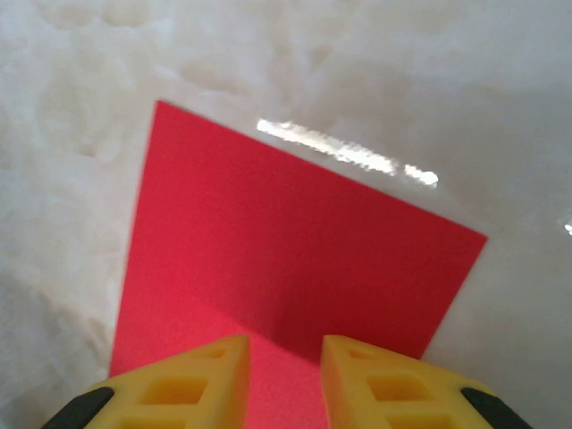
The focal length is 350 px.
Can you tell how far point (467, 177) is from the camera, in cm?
7.1cm from the camera.

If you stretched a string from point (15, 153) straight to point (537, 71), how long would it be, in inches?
Best guess: 6.9in.

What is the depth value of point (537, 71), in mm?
Around 63mm.

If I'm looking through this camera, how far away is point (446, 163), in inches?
It's about 2.8in away.

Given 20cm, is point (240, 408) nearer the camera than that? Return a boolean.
true

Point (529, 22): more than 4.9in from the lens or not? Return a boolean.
false

